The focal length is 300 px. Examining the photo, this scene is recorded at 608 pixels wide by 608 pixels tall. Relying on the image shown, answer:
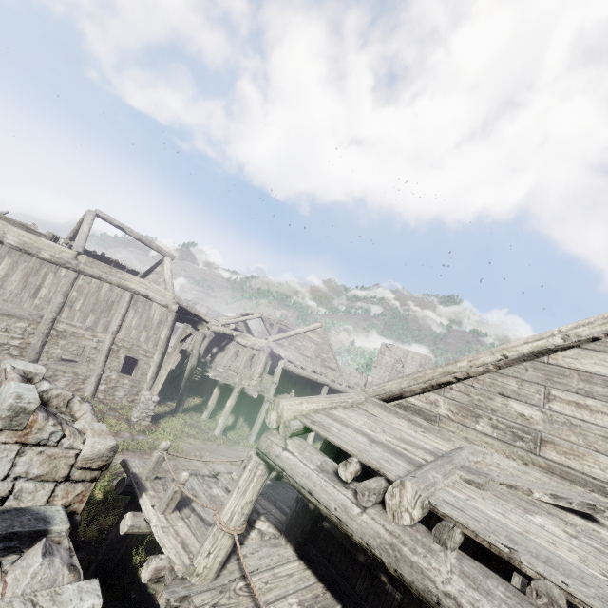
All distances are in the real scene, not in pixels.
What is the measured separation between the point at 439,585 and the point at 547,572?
882 mm

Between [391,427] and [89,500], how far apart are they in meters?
7.90

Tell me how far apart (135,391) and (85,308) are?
475 cm

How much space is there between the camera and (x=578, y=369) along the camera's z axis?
182 inches

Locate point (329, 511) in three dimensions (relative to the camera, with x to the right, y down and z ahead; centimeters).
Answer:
(30, 249, 365)

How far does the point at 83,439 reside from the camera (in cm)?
401

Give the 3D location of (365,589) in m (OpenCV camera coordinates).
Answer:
(0.98, 4.58, 4.88)

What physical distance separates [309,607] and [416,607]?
5.17 feet

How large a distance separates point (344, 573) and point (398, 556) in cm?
298

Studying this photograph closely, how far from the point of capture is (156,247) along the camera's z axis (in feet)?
64.9

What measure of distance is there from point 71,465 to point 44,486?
12.7 inches

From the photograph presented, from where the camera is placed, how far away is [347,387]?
23656 mm

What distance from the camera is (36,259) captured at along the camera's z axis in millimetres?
12547

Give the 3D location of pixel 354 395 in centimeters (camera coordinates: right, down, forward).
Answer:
(103, 186, 616)

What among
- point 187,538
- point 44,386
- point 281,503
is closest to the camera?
point 44,386

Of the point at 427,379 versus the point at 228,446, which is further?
the point at 228,446

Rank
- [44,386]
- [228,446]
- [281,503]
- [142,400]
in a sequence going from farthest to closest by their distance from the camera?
[228,446] → [142,400] → [281,503] → [44,386]

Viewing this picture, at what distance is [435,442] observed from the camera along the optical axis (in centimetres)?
504

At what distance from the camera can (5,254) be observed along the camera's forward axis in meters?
11.9

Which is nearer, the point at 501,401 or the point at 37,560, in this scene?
the point at 37,560

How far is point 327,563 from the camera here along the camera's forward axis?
17.5 ft

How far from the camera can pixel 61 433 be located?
3.81m

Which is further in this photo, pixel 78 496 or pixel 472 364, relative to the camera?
pixel 472 364
